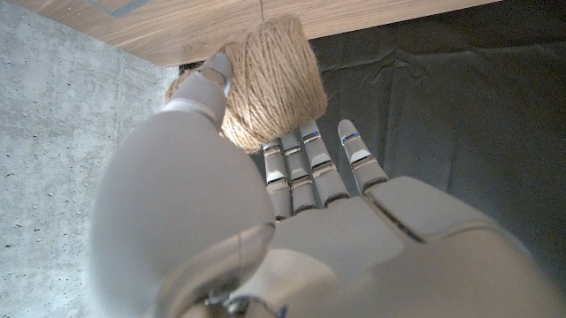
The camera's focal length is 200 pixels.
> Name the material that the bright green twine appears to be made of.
The twine is brown, and looks like jute.
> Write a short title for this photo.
Robot Hand Reaching for Twine
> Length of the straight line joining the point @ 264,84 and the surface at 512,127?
43.1 cm
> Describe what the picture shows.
A grey robotic hand is at a roll of brown twine, with a wooden surface, dark fabric and a mottled grey surface around it.
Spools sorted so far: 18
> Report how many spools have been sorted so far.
18 spools have been sorted so far.
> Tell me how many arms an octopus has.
An octopus has eight arms.
